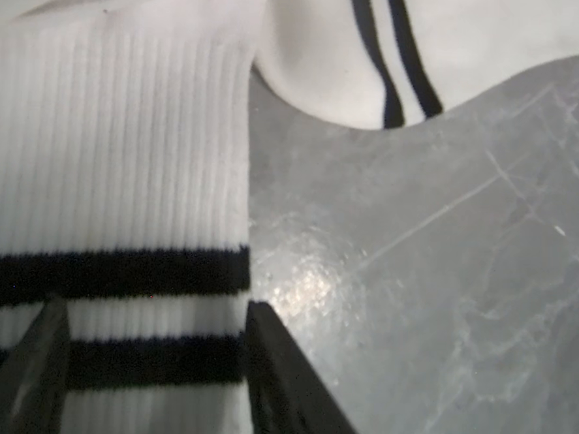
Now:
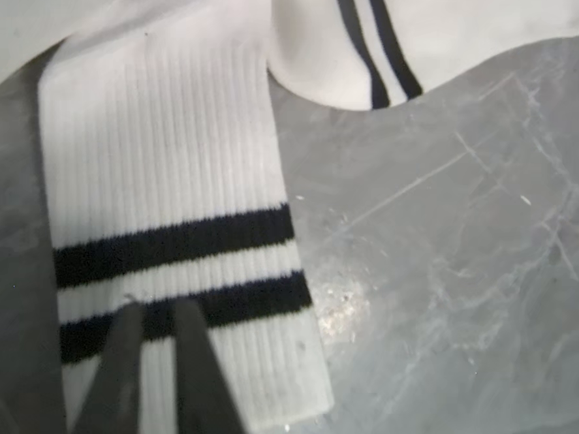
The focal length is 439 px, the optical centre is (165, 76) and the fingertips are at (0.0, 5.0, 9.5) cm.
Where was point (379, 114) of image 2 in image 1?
[401, 132]
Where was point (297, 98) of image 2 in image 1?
[301, 112]
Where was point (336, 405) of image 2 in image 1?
out of view
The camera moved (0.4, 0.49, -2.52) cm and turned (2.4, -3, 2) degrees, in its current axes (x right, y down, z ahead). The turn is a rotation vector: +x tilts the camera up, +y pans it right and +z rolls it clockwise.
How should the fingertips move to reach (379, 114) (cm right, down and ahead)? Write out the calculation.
Same point in image 1: (401, 132)
Lens distortion: small
Corrected for the turn = (401, 132) rotated by (-2.4, 3, -2) degrees = (435, 144)
Shift in x = 435 − 379 = 56 px
Pixels from centre = 435 − 165 = 270 px
Depth = (focal length × move right − pixels from centre × move ahead) / shift = (439 × 0.4 − 270 × (-2.52)) / 56 = (175.6 − (-680.4)) / 56 = 856 / 56 = 15.3 cm
Right of the camera = (x − centre x) × depth / focal length = (379 − 165) × 15.3 / 439 = 7.5 cm
Down from the camera = (y − centre y) × depth / focal length = (114 − 76) × 15.3 / 439 = 1.3 cm
From the fingertips = (right, down, depth) − fingertips = (7.5, 1.3, 15.3) − (0.0, 5.0, 9.5) = (7.5, -3.7, 5.8) cm
Is that point where the fingertips would close? no
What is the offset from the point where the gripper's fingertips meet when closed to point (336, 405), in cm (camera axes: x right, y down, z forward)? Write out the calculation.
Same point in image 1: out of view, so can't triangulate
Depth ≈ 12.6 cm
Right of the camera ≈ 4.9 cm
Down from the camera ≈ 8.9 cm
From the fingertips = (right, down, depth) − fingertips = (4.9, 8.9, 12.6) − (0.0, 5.0, 9.5) = (4.9, 3.9, 3.1) cm
Is that point where the fingertips would close? no
